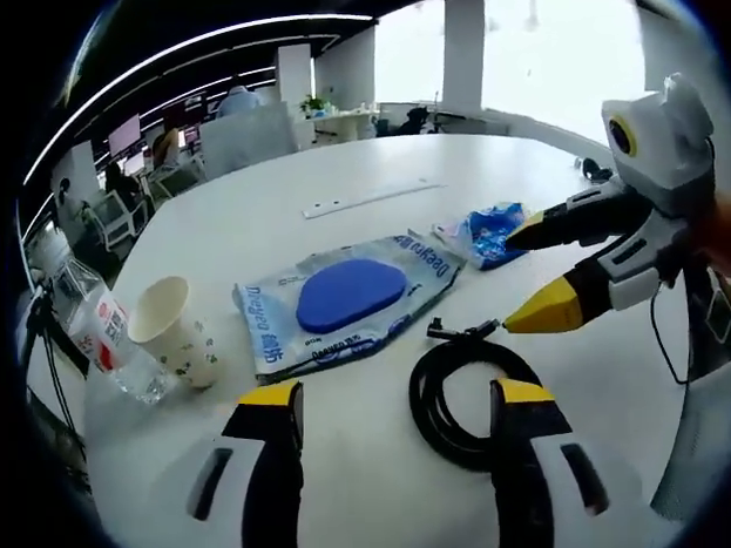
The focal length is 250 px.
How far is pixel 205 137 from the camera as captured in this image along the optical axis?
81.3 centimetres

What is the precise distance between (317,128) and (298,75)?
4.602 feet

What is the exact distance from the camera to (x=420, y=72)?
8.464ft

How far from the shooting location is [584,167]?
659mm

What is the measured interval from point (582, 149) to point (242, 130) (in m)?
2.500

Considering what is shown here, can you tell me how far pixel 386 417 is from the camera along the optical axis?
153 millimetres

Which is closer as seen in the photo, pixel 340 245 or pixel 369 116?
pixel 340 245

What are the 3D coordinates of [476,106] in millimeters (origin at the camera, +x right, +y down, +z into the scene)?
(1195, -1902, 2108)

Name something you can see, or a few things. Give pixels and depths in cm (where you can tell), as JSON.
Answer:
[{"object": "patterned paper cup", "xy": [171, 331]}, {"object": "clear water bottle", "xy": [89, 319]}, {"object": "thin white strip", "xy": [369, 197], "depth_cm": 43.3}, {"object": "small crumpled blue wrapper", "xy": [492, 231], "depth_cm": 29.9}, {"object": "white round table", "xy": [342, 167], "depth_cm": 60.6}, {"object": "flat blue-and-white packet", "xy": [347, 298], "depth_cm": 22.9}]

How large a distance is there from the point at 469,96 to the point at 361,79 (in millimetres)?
2593

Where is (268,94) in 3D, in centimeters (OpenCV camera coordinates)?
(-237.7, -416.1, 434.5)

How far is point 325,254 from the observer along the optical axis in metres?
0.279

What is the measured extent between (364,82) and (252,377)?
197.90 inches

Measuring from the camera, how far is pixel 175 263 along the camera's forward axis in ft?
1.087

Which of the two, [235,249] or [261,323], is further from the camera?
[235,249]

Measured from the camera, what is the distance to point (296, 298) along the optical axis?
9.33 inches

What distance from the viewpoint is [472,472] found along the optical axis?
0.367ft
